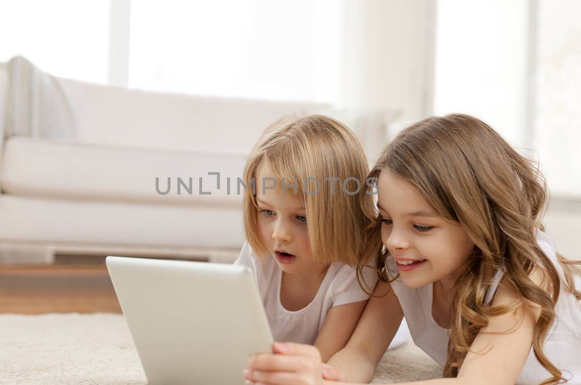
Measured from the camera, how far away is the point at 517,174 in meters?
0.82

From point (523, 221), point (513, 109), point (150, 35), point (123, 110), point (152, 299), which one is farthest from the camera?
point (513, 109)

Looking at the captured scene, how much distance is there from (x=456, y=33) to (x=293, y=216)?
3080mm

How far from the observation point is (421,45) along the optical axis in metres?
3.50

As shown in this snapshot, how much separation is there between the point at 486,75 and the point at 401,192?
3.13 meters

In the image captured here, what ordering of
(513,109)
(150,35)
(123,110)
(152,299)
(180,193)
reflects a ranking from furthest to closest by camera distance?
(513,109) > (150,35) > (123,110) > (180,193) > (152,299)

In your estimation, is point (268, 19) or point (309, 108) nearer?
point (309, 108)

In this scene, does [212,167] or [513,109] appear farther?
[513,109]

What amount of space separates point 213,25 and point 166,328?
2.75 m

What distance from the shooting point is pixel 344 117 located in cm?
224

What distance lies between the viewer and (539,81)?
146 inches

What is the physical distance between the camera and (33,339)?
1.07 m

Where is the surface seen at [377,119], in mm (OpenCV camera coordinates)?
(298, -250, 2166)

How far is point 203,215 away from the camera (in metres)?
1.87

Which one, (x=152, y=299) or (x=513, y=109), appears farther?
(x=513, y=109)

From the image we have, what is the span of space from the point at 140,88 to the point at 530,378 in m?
2.12

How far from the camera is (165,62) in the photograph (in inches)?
124

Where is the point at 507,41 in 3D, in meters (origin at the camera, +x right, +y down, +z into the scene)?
(1.27, -0.88, 3.70)

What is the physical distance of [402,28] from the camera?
135 inches

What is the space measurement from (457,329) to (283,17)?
2784 mm

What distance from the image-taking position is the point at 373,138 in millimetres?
2151

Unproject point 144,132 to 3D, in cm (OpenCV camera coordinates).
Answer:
(-57, -23, 240)

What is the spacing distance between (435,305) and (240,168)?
3.41 ft
